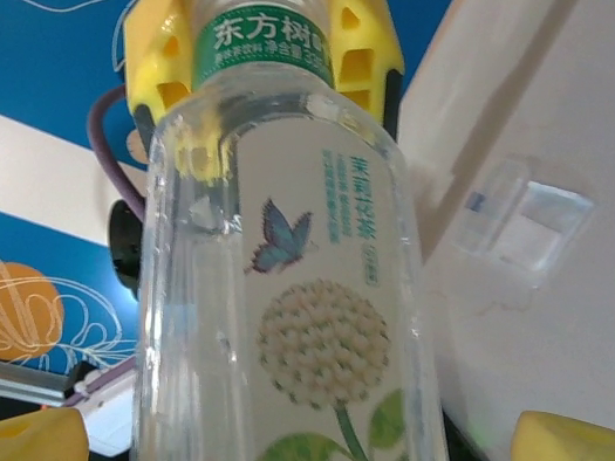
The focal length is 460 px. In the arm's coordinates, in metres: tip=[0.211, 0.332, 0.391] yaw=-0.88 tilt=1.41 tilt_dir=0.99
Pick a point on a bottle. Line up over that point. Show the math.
Bottle: at (316, 371)
Spot straight below the gripper: right of the picture
Gap right in the picture ≈ 0.024 m, ignoring height (the point only appears left of the landing spot because of the viewpoint)
Gap up in the picture ≈ -0.002 m
Picture right, in the arm's axes = (cos(yaw), sin(yaw)) = (cos(-0.88), sin(-0.88)) = (0.637, -0.771)
Picture up, in the arm's axes = (-sin(yaw), cos(yaw)) = (0.771, 0.637)
Move = gap right × picture right + gap up × picture up = 0.024 × (0.637, -0.771) + (-0.002) × (0.771, 0.637) = (0.014, -0.020) m
New position = tip + move = (0.211, 0.332) + (0.014, -0.020) = (0.225, 0.312) m
Length of the move = √(0.014² + (-0.020)²) = 0.024 m
Lined up before moving (within 0.02 m)? 0.024 ≥ 0.02, so no
